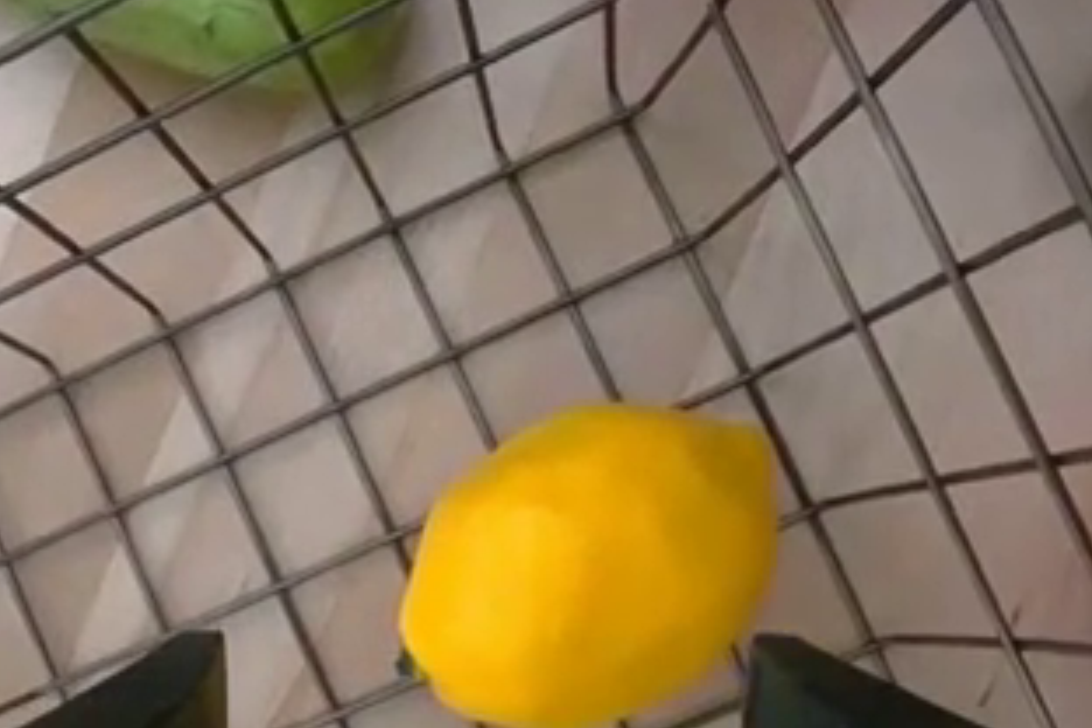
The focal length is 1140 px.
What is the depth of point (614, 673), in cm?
18.7
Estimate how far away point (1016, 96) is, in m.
0.225
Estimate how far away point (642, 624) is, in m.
0.184
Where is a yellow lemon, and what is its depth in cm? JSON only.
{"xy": [593, 572], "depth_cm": 18.2}
